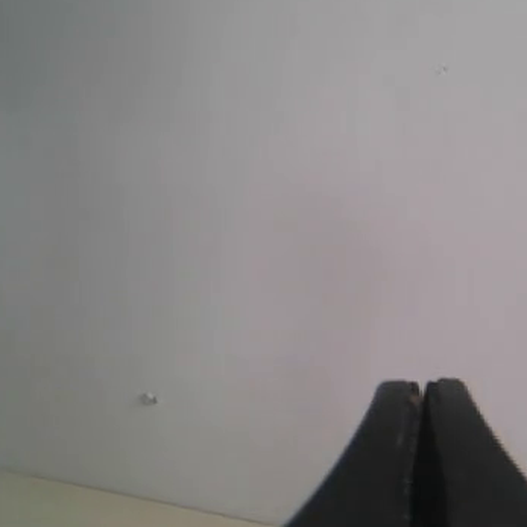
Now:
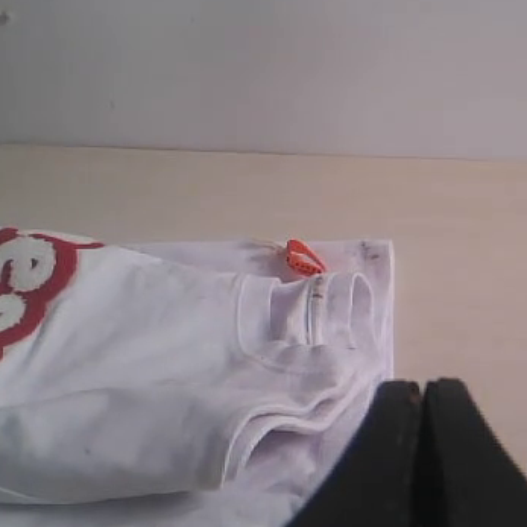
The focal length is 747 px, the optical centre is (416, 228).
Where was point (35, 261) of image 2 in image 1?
out of view
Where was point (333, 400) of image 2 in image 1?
out of view
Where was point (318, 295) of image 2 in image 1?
out of view
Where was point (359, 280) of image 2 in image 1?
out of view
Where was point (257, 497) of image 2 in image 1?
out of view
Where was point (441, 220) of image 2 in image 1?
out of view
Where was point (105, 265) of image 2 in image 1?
out of view
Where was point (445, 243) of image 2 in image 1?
out of view
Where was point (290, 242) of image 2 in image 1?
out of view
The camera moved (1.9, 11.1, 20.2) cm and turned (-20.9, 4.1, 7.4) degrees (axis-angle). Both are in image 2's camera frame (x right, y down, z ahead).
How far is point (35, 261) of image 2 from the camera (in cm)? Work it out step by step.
Same point in image 1: out of view, so can't triangulate
Depth by eye ~ 47.0 cm
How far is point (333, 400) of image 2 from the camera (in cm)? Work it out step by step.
Same point in image 1: out of view, so can't triangulate
Depth by eye ~ 40.8 cm
